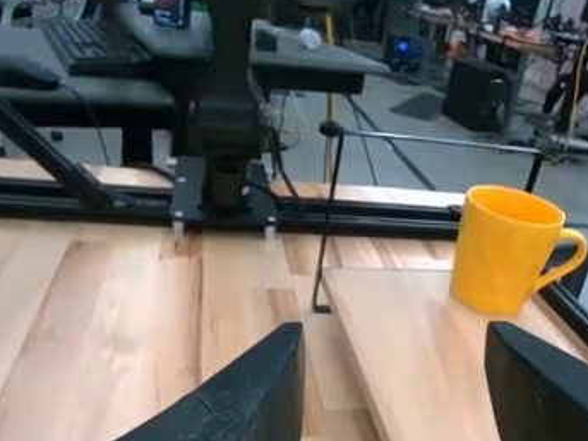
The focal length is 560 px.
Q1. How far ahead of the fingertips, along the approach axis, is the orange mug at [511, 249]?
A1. 345 mm

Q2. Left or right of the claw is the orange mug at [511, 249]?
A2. Right

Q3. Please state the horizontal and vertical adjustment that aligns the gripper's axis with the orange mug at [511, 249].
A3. Right: 127 mm / down: 113 mm

